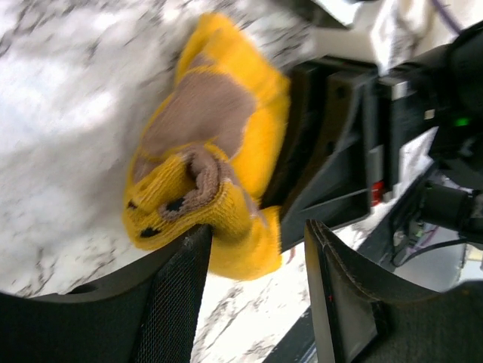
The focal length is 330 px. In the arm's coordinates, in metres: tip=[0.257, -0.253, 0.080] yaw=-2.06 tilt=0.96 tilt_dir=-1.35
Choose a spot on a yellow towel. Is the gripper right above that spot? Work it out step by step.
Yellow towel: at (204, 159)
Where the gripper would land: (176, 193)
Gap right in the image ≈ -0.013 m (measured in the arm's xy plane; from this camera angle, the point appears right of the landing spot)
Gap up in the image ≈ 0.031 m
Image right, in the arm's axes = (cos(yaw), sin(yaw)) = (cos(-2.06), sin(-2.06)) = (-0.470, -0.883)
Image up, in the arm's axes = (-sin(yaw), cos(yaw)) = (0.883, -0.470)
Move = gap right * image right + gap up * image up = -0.013 * (-0.470, -0.883) + 0.031 * (0.883, -0.470) = (0.033, -0.003) m
New position = tip + move = (0.257, -0.253) + (0.033, -0.003) = (0.290, -0.256) m
Length of the move = sqrt(0.033^2 + (-0.003)^2) = 0.033 m
Lined up (within 0.02 m)? 0.033 >= 0.02, so no
